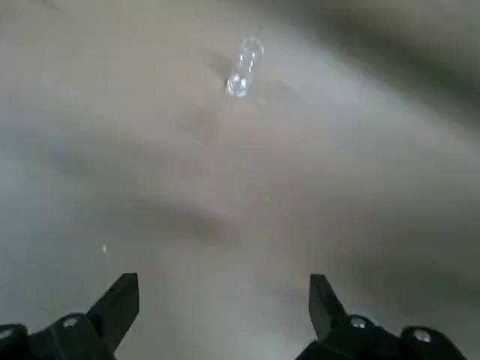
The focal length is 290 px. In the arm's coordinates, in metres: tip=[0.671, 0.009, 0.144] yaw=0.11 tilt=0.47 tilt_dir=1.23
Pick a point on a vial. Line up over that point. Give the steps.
Vial: pixel (246, 68)
Where the gripper would land: (203, 275)
Offset right in the picture ~ 0.042 m
Offset up in the picture ~ 0.251 m
Picture right, in the arm's axes = (cos(yaw), sin(yaw)) = (cos(0.11), sin(0.11)) = (0.994, 0.110)
Picture up, in the arm's axes = (-sin(yaw), cos(yaw)) = (-0.110, 0.994)
Move = offset right * picture right + offset up * picture up = 0.042 * (0.994, 0.110) + 0.251 * (-0.110, 0.994) = (0.014, 0.254) m
Goal = tip + move = (0.671, 0.009) + (0.014, 0.254) = (0.685, 0.263) m
Length of the move = sqrt(0.014**2 + 0.254**2) = 0.254 m
Lined up already (within 0.02 m)? 0.254 >= 0.02, so no
